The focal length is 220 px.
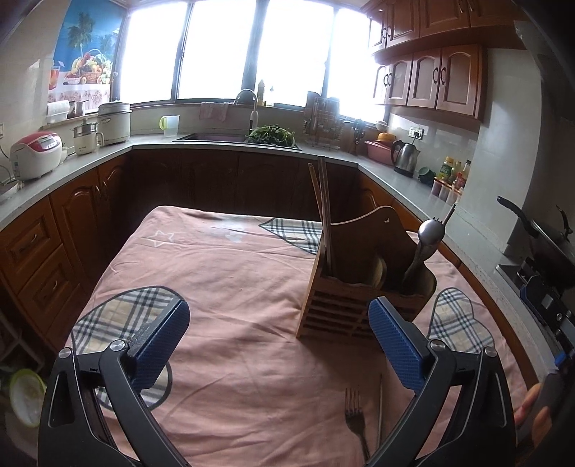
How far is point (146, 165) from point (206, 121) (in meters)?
0.650

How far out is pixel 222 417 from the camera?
0.169 m

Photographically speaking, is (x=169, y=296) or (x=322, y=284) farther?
(x=169, y=296)

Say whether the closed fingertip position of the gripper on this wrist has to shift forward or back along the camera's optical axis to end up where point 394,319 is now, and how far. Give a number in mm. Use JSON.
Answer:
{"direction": "back", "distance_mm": 46}

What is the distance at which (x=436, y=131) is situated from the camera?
1.114m

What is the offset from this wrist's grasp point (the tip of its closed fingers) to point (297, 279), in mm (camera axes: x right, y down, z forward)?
(35, 41, 248)

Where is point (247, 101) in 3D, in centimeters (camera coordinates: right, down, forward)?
(-23.1, -104.6, 149.3)

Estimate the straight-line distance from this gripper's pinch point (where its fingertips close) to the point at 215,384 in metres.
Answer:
0.166

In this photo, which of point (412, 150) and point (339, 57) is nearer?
point (412, 150)

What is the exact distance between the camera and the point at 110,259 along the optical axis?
104.5 cm

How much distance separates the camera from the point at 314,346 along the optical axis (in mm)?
271

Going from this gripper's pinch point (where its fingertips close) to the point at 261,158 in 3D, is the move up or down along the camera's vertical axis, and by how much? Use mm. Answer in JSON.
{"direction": "up", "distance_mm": 478}

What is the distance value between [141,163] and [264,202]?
2.780ft

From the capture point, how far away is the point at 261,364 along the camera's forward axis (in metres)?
0.237

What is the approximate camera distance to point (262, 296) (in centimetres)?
33.7

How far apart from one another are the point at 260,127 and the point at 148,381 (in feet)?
5.253

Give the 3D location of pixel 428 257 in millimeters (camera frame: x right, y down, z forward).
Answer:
(192, 27, 233)

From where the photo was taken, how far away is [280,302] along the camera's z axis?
13.03 inches

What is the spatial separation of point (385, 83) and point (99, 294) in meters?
1.943

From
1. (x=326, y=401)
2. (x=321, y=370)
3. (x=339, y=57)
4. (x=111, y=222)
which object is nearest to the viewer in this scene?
(x=326, y=401)

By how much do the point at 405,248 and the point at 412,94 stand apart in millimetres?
1339

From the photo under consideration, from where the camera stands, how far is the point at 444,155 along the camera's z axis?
1063 millimetres

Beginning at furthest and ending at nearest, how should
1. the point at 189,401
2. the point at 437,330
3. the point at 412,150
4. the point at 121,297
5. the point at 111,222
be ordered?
the point at 412,150 → the point at 111,222 → the point at 437,330 → the point at 121,297 → the point at 189,401

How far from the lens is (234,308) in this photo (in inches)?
12.10

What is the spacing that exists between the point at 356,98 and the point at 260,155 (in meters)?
1.242

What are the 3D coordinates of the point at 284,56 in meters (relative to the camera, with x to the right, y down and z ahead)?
(0.067, -1.560, 1.471)
